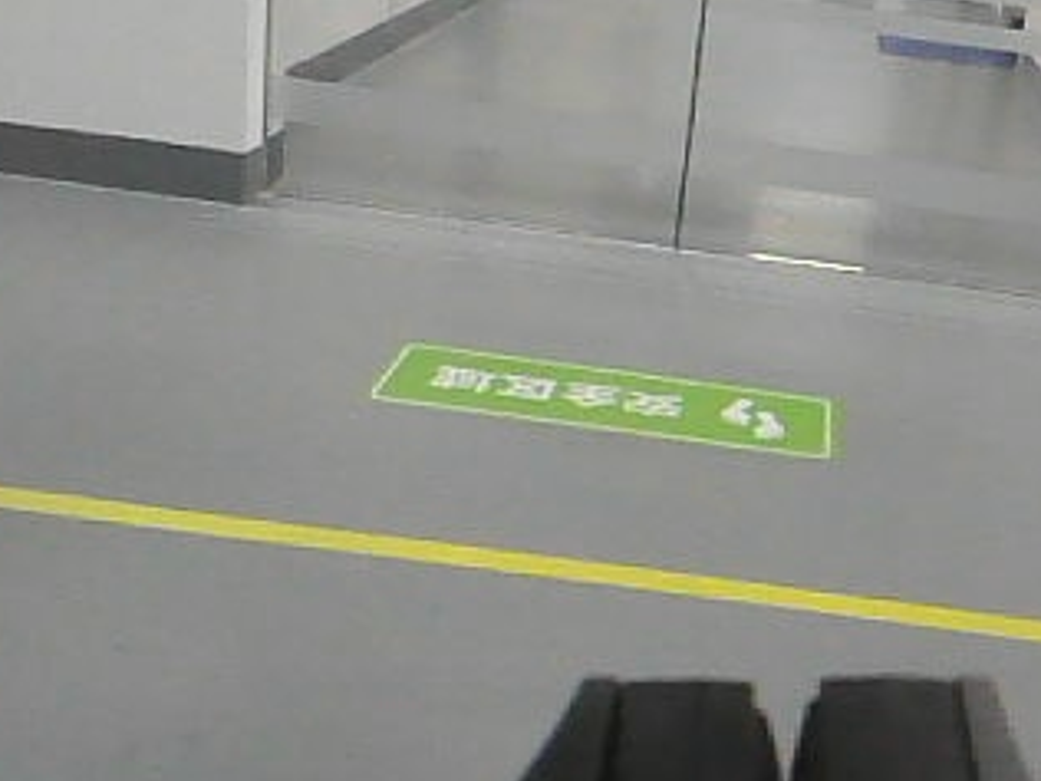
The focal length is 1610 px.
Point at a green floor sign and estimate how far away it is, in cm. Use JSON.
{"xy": [446, 377], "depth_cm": 275.2}
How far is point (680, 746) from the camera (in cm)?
11.6
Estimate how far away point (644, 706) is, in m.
0.132
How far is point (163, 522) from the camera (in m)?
2.135
